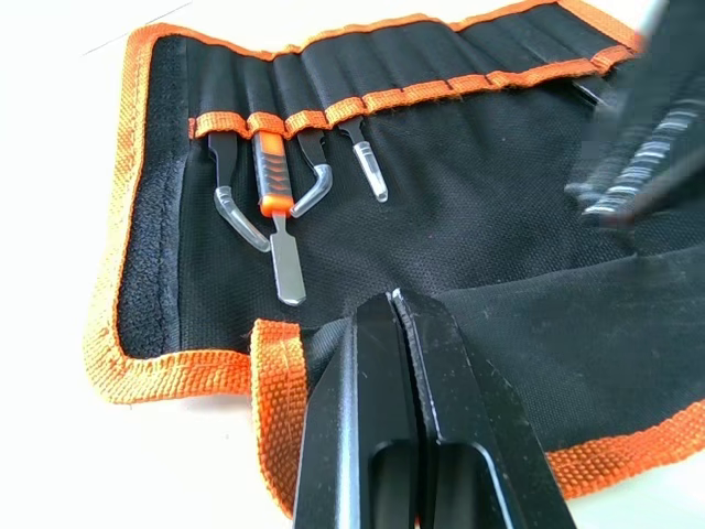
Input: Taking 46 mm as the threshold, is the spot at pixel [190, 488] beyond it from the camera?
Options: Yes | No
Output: Yes
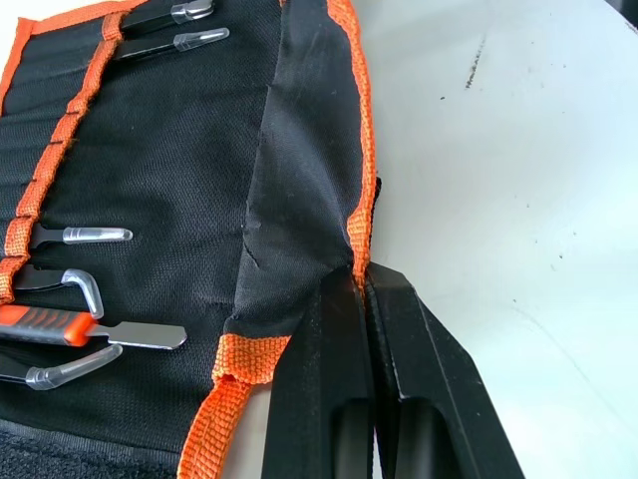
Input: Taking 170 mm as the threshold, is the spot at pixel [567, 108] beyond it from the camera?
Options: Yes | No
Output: No
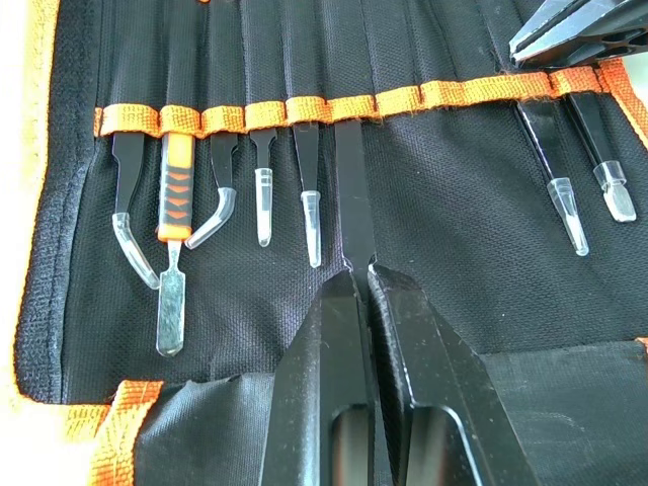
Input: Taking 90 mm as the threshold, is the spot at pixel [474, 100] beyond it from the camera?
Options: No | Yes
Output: Yes
